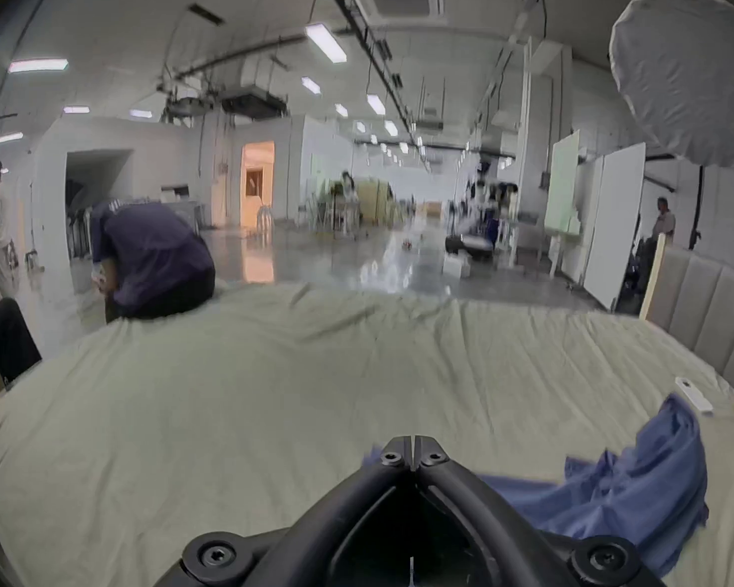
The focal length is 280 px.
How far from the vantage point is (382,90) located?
5921mm

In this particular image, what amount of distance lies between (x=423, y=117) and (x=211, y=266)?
291.14 inches

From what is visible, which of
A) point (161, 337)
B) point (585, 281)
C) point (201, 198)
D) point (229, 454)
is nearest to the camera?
point (229, 454)

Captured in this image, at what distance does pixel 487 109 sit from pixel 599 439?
7701mm

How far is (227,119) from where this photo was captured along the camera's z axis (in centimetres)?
602.3

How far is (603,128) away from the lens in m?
4.180

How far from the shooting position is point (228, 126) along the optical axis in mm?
6122

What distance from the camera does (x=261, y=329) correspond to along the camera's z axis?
679mm

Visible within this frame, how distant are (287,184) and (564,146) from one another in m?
5.915

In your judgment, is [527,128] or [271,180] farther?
[271,180]

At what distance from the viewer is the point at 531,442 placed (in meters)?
0.329

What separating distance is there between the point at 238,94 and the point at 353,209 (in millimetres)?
3821

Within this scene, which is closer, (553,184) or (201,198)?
(553,184)

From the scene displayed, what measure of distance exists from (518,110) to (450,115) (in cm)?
178.1

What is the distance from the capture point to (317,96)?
246.91 inches

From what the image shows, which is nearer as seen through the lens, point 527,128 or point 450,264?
point 450,264

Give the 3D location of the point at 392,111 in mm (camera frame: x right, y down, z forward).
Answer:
(493, -4764, 6488)

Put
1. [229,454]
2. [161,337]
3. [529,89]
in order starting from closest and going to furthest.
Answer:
[229,454]
[161,337]
[529,89]

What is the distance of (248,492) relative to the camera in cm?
26.5

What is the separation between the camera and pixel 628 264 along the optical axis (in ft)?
6.037

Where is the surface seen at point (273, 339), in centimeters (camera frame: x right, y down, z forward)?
(-21.9, 10.3, 63.6)

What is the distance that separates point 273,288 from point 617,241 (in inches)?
119.66

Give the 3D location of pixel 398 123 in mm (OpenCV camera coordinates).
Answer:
(679, -4461, 6584)
